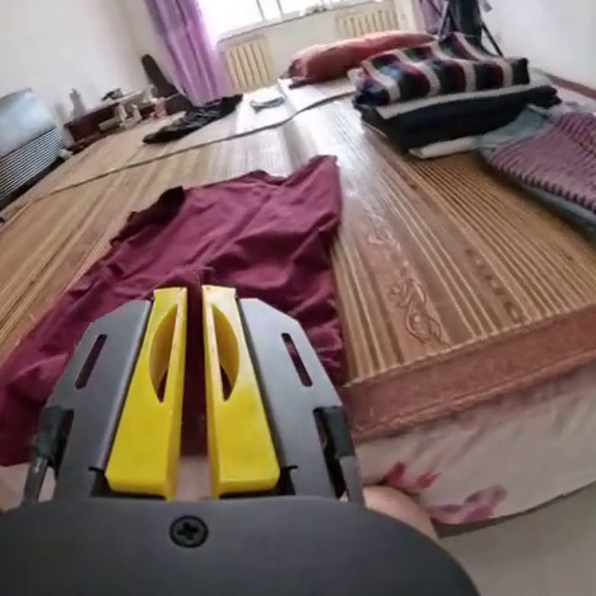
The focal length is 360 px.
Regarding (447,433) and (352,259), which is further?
(352,259)

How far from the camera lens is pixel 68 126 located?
102.12 inches

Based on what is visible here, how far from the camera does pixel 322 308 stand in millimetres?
556

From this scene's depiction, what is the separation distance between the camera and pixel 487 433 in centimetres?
38.5

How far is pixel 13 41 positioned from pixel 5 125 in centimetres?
79.9

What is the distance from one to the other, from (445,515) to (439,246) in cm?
38.8

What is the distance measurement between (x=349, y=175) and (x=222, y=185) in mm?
384

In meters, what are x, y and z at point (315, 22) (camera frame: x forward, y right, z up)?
(4.182, 0.481, 3.815)

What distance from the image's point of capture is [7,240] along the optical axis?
3.658ft

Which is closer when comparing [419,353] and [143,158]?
[419,353]

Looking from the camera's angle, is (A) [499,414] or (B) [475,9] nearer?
(A) [499,414]

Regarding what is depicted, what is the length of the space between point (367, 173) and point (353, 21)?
494.5cm

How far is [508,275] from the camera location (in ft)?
1.589

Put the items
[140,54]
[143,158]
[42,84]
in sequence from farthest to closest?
[140,54] → [42,84] → [143,158]

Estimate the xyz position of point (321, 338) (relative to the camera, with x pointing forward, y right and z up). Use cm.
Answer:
(51.3, 3.4, -5.6)

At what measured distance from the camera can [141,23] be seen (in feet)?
12.390

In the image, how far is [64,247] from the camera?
927 millimetres

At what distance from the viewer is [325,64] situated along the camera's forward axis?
1.672m

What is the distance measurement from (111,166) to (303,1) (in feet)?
14.739

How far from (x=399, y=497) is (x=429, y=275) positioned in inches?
11.99

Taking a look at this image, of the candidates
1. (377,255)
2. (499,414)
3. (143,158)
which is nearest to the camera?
(499,414)

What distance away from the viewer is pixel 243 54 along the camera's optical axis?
4.369m

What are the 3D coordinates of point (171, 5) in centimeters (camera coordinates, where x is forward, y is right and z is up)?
(369.3, -153.4, 406.9)
